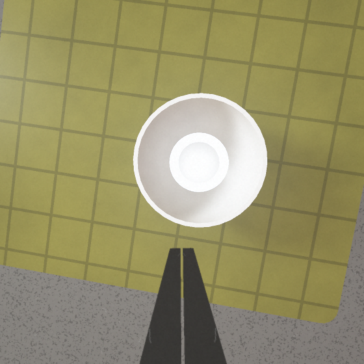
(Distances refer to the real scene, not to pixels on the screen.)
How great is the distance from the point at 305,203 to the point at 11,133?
27.6cm

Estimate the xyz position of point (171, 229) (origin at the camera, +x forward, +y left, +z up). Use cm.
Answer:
(22.5, 1.0, -4.3)

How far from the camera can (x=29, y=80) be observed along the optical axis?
0.740ft

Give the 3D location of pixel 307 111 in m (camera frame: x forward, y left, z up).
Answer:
(0.212, -0.109, 0.061)

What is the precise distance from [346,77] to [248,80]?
8.2 centimetres

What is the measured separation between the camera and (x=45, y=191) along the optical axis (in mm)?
231

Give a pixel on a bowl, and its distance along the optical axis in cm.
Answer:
(200, 160), 21.6 cm

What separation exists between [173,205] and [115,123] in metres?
0.092

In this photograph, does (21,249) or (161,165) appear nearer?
(161,165)

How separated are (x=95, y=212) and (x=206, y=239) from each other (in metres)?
0.105

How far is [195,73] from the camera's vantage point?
0.216 m

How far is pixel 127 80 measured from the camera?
0.220 m

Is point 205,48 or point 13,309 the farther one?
point 13,309

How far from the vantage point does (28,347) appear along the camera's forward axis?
0.241 metres

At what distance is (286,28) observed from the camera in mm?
209

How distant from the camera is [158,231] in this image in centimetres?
22.6

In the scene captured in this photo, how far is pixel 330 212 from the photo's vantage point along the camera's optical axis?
0.215 metres
